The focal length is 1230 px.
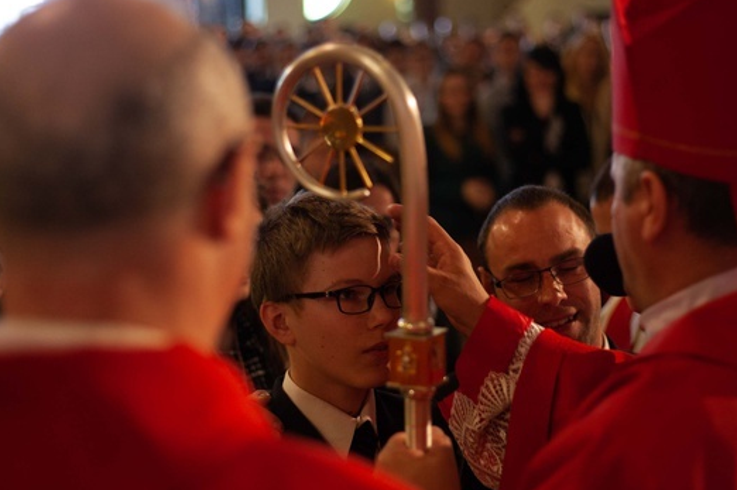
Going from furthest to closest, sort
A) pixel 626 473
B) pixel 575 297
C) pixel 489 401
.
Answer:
pixel 575 297 > pixel 489 401 > pixel 626 473

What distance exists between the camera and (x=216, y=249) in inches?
46.7

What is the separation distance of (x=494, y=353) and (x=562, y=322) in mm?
620

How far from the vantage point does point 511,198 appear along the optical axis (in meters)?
2.97

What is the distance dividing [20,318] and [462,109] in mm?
6335

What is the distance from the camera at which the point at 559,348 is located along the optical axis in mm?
2247

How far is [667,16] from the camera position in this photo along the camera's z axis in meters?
1.70

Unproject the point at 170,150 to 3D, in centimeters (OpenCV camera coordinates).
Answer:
(-18, -8, 111)

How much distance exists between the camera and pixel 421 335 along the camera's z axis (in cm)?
166

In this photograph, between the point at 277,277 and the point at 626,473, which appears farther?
the point at 277,277

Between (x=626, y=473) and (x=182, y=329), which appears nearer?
(x=182, y=329)

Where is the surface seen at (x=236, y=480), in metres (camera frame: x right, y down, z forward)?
(-0.12, 0.21, 1.12)

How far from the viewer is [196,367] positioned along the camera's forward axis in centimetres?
113

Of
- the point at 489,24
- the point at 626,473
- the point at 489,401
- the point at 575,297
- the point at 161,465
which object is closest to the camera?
the point at 161,465

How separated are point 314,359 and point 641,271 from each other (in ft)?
3.09

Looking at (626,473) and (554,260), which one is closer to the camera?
(626,473)

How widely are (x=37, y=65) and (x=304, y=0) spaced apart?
18.0 meters

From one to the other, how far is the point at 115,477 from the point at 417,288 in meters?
0.68

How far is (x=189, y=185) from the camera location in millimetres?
1133

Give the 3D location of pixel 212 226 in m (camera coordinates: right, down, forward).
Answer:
(-0.15, -0.02, 1.18)

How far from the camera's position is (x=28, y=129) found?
1.08 metres

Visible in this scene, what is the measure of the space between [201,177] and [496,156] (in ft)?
21.0

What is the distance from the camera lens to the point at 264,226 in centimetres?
273
